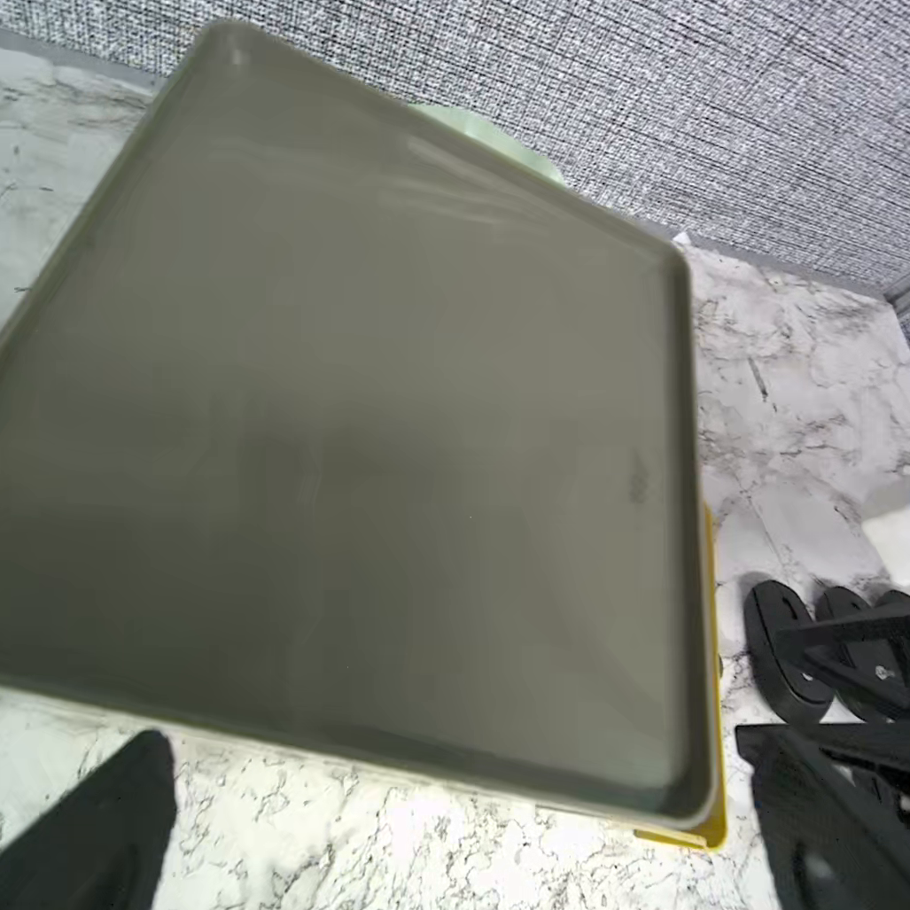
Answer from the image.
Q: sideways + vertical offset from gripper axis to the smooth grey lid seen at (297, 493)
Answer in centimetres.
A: left: 3.9 cm, then up: 0.2 cm
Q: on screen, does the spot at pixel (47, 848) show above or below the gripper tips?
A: below
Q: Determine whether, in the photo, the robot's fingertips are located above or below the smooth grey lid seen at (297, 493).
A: below
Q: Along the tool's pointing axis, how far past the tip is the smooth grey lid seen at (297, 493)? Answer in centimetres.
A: roughly 6.6 cm
